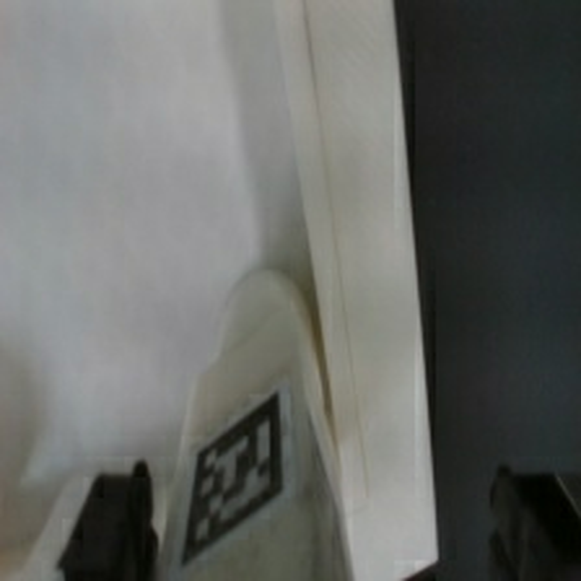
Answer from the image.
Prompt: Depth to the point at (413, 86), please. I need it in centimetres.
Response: 13.2 cm

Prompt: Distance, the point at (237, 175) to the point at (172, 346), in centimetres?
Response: 4.1 cm

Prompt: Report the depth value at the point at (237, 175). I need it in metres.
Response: 0.132 m

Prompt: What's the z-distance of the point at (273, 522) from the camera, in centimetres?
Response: 6.8 cm

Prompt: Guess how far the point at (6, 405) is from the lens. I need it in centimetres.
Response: 14.2 cm

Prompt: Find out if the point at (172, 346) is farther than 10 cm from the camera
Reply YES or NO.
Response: YES

